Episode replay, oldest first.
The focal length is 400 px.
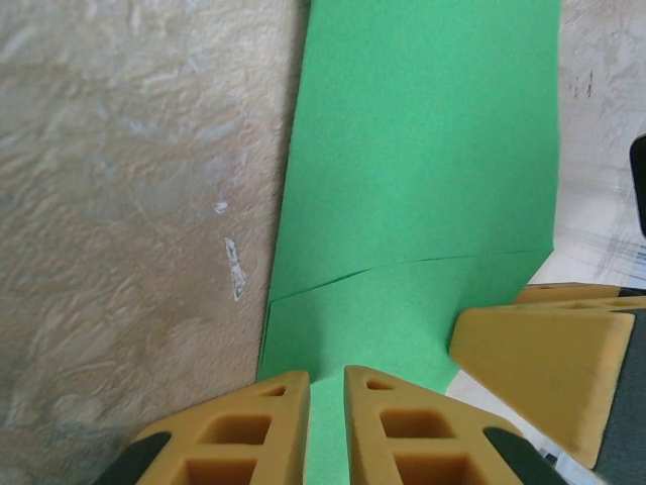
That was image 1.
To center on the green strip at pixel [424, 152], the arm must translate right.
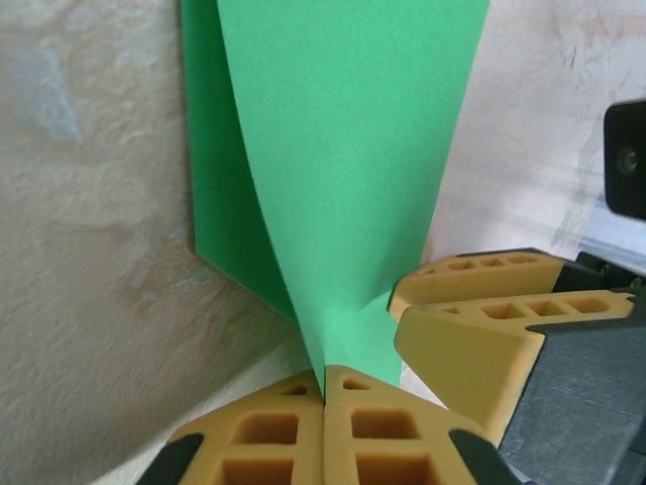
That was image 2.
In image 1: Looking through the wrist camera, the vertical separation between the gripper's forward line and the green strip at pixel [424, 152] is 0.05 m up.
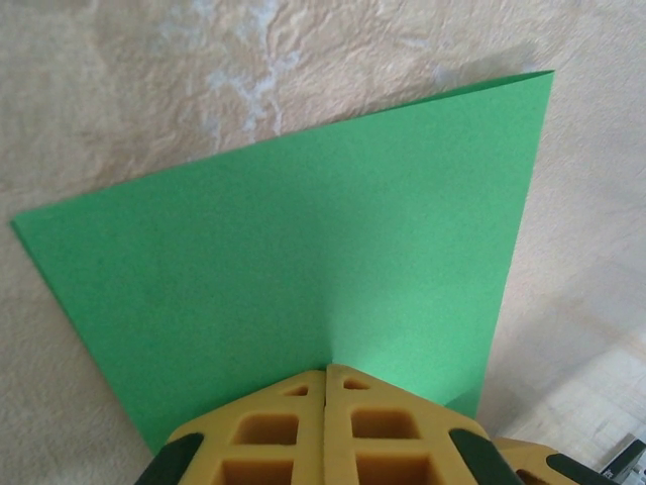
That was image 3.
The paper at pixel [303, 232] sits 0.04 m from the gripper's fingertips.
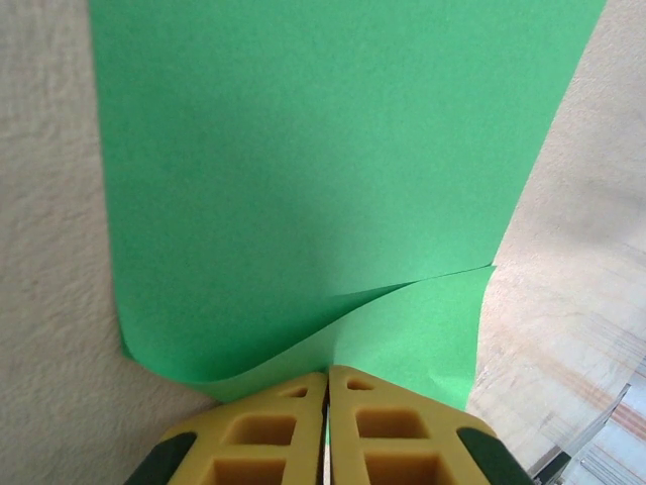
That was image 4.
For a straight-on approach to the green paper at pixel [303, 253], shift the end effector 0.00 m left and 0.04 m up.
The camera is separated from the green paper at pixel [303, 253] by 0.07 m.
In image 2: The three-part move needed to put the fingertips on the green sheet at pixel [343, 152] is 0.00 m right, 0.05 m up and 0.02 m forward.
